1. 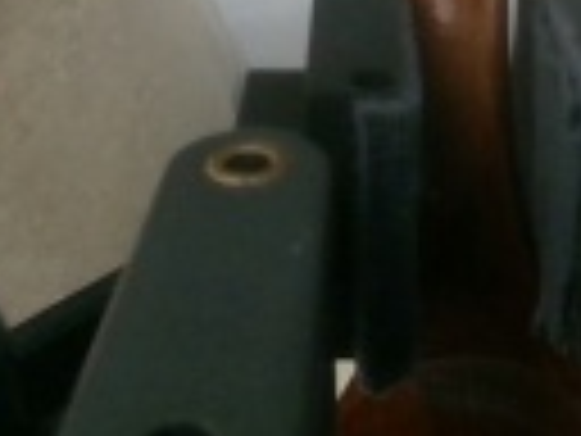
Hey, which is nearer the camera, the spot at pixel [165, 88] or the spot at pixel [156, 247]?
the spot at pixel [156, 247]
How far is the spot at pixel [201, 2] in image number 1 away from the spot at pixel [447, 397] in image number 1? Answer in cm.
14.8 centimeters
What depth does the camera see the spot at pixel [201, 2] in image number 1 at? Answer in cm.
22.6 centimeters
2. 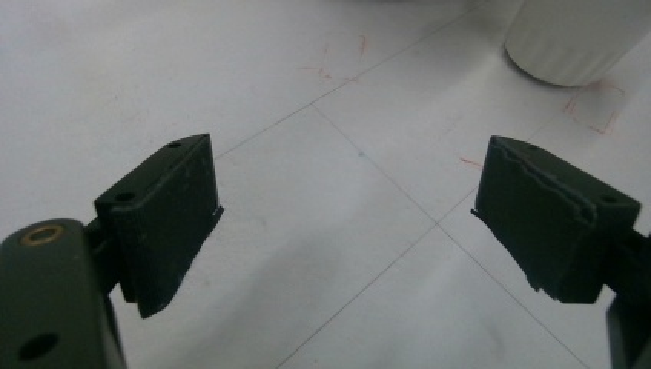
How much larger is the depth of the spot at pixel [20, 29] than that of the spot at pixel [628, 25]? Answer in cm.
4.4 centimeters
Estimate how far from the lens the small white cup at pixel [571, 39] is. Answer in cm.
17.2 centimeters
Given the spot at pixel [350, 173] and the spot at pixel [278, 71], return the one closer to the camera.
the spot at pixel [350, 173]
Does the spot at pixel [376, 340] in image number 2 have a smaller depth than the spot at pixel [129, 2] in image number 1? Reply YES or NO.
YES
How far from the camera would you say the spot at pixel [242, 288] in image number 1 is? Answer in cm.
6.9 centimeters
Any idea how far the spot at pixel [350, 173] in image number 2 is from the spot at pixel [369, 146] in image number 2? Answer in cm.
1.9 centimeters
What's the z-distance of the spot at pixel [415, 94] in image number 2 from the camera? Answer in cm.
19.4 centimeters
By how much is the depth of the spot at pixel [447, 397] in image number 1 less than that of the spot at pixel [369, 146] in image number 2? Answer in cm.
7.4 centimeters
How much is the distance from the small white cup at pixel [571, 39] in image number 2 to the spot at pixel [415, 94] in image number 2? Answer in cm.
8.2 centimeters
